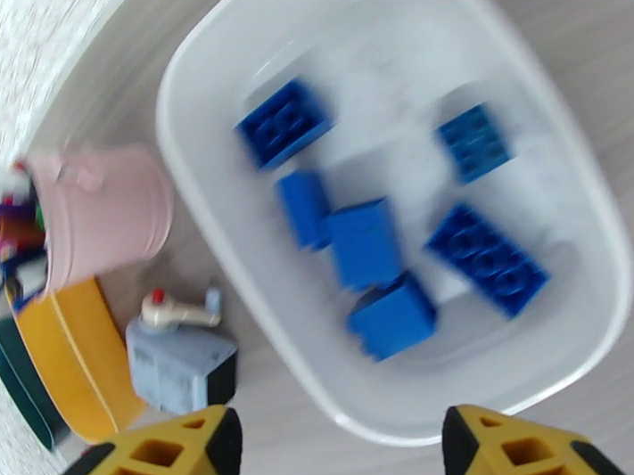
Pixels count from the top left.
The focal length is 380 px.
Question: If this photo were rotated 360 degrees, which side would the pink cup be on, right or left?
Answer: Left

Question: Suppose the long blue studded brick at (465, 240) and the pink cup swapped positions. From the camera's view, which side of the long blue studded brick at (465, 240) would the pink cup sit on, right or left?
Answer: Right

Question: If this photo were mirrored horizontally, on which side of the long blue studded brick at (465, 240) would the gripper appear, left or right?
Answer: Right

